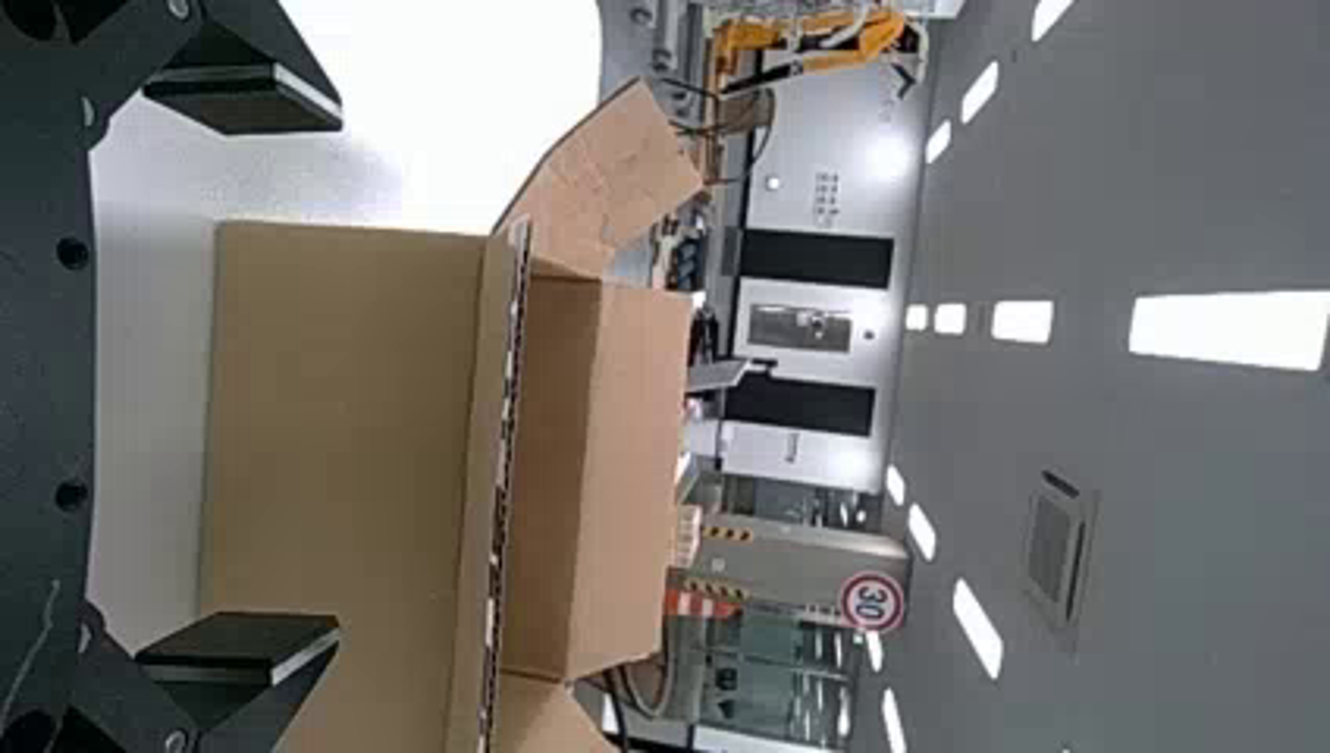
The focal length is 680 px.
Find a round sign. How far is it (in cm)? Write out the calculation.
Position in the image: (870, 591)
Endpoints: (842, 602), (904, 602)
Size in pixels = 904 − 842 = 62 px
Physical size ≈ 44.1 cm
Distance from the camera = focal length × physical size / size in pixels = 680 × 44.1 / 62 = 483.7 cm
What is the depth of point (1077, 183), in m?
4.464
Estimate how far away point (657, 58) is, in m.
4.143
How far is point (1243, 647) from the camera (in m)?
2.425
